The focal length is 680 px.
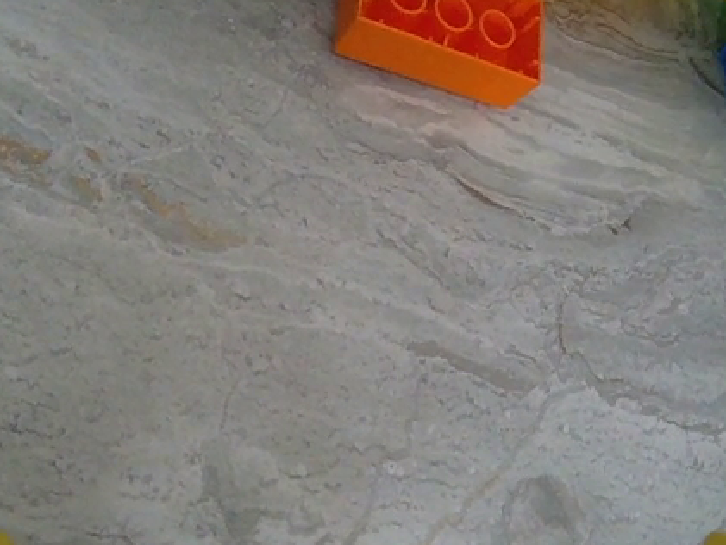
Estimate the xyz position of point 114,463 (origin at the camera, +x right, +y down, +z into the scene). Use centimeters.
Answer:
(-6.2, 4.7, 16.3)

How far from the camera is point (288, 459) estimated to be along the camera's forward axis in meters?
0.181

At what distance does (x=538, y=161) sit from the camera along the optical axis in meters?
0.241

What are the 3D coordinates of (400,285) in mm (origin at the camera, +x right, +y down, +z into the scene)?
(11, 4, 207)

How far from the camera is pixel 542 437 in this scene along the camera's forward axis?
21.6cm

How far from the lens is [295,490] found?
180mm

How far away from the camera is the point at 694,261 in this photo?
10.31 inches

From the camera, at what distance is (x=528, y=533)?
20.6 centimetres

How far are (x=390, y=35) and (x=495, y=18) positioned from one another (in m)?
0.041

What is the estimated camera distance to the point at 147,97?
7.41 inches

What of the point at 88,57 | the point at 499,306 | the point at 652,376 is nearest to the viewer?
the point at 88,57

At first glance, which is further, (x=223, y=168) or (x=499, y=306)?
(x=499, y=306)

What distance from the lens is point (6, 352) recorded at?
0.521 feet

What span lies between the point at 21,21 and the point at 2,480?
0.118m

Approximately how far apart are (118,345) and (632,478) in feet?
0.563

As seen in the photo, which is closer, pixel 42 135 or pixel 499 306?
pixel 42 135

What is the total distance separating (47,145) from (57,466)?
0.267 feet

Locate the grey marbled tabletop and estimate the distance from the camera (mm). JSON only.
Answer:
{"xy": [304, 349], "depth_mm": 190}

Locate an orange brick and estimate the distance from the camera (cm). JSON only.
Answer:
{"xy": [442, 23], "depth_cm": 20.8}
